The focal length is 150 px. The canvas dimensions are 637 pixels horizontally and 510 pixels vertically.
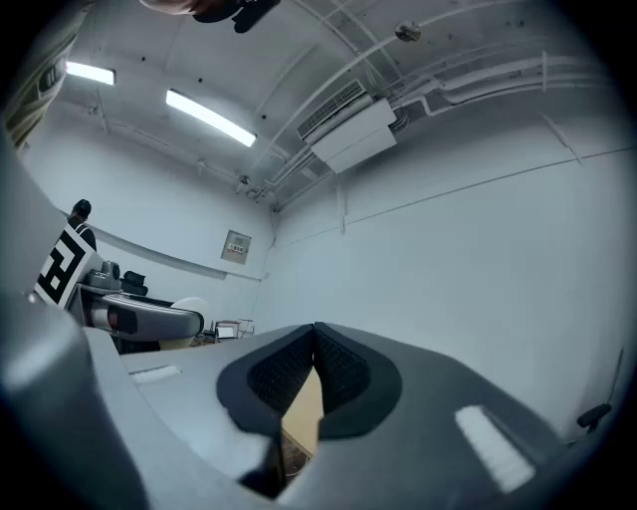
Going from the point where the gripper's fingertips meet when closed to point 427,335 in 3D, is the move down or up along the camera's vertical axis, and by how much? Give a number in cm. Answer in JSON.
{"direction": "down", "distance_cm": 53.0}

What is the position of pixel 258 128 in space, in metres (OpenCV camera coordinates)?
(-0.704, -1.455, 1.419)

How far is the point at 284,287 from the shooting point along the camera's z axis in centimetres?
203.9

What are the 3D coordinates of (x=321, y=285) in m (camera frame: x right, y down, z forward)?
(0.044, 0.360, 1.611)

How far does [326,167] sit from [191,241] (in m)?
2.198

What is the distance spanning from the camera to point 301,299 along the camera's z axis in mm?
1762

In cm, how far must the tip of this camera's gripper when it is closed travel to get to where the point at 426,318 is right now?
117.8

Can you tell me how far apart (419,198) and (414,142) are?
0.763 meters

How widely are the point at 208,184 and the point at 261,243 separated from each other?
1.271 meters

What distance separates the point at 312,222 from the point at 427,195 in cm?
139.2

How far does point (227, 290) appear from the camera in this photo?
206.4 centimetres

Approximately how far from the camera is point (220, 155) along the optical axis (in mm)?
1645

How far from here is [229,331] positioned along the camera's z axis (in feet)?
5.769

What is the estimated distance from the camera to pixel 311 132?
126.4 centimetres

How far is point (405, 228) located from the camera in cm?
117.5

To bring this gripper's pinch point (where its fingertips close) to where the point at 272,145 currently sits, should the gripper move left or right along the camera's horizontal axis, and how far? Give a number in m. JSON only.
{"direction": "left", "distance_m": 0.552}

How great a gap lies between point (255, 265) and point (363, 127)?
91.76 inches

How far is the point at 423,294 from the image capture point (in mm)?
950

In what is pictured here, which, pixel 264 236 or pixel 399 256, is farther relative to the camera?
pixel 264 236

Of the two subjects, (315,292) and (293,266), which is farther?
(293,266)

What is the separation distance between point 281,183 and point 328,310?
185.7cm

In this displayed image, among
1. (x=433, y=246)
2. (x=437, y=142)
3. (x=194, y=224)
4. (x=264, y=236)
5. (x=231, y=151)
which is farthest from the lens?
(x=264, y=236)

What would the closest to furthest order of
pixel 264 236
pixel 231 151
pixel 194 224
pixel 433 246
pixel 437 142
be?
pixel 433 246
pixel 437 142
pixel 231 151
pixel 194 224
pixel 264 236

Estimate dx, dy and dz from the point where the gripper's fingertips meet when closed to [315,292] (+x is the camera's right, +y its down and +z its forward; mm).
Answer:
(-26, 395, 1542)

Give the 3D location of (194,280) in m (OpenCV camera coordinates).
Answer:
(-1.760, 0.402, 1.783)

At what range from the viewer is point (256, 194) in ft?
7.482
